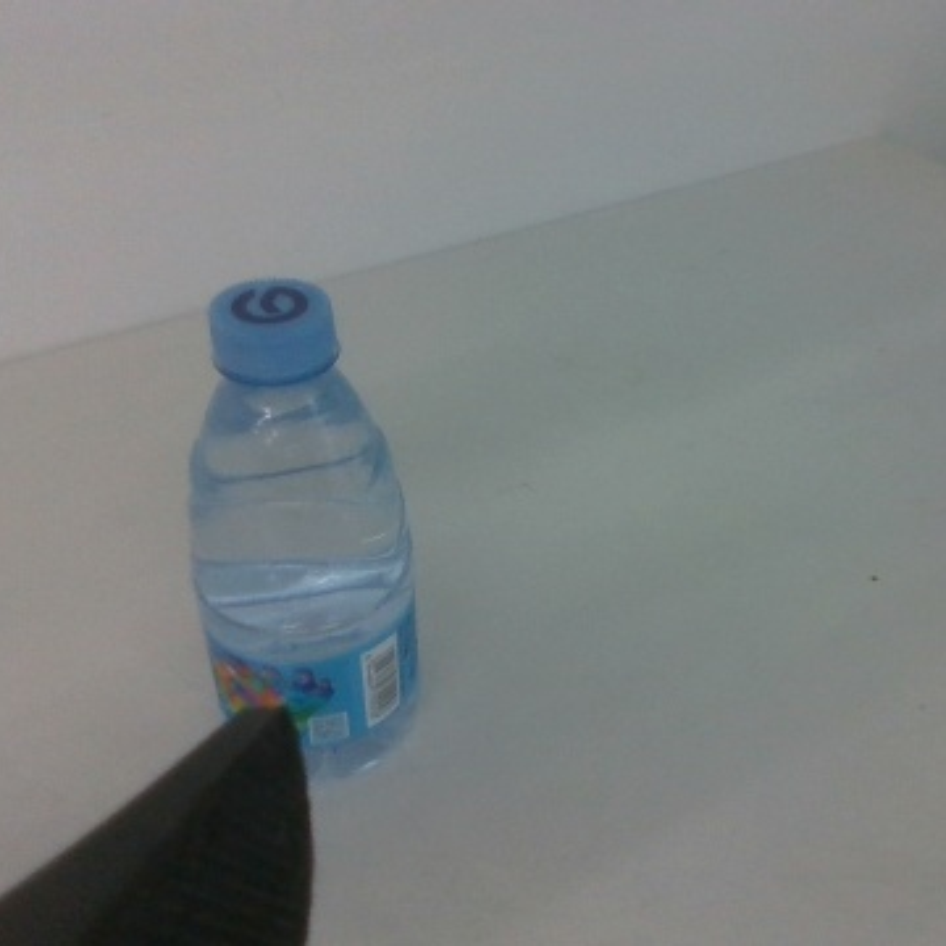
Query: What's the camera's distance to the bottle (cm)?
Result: 32.4 centimeters
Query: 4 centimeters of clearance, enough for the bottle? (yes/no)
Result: No
